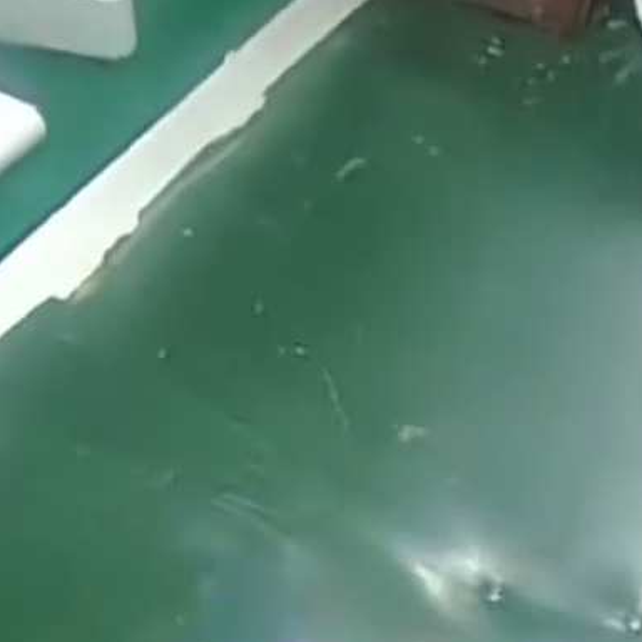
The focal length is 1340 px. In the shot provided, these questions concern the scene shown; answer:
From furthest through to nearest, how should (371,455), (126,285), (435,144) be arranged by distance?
1. (435,144)
2. (126,285)
3. (371,455)

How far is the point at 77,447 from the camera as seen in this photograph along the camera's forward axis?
0.491 m

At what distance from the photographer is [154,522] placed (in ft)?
1.528

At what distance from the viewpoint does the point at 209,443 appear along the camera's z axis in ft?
1.617

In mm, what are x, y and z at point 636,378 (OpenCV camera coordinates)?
(123, 22, 533)

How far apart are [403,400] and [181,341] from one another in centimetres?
9.2

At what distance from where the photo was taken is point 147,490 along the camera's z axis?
0.477 meters

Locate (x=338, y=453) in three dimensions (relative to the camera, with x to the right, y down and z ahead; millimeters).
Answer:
(6, 48, 496)

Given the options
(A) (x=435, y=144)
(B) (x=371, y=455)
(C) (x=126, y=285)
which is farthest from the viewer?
(A) (x=435, y=144)

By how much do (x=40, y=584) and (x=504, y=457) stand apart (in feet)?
0.563

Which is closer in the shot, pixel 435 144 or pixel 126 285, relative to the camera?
pixel 126 285

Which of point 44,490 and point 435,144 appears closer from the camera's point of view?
point 44,490

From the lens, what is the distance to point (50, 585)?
1.449 feet

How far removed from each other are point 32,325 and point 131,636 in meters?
0.157

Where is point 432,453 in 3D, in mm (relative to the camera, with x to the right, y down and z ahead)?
(40, 48, 498)

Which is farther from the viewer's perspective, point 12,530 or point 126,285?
point 126,285

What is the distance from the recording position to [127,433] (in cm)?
49.7

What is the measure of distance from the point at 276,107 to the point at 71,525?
0.271m

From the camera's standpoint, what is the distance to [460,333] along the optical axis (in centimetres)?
55.4

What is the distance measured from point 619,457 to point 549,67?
278 mm

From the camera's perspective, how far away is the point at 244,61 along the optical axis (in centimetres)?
73.0

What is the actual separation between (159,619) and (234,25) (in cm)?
88.9

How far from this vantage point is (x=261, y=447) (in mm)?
492
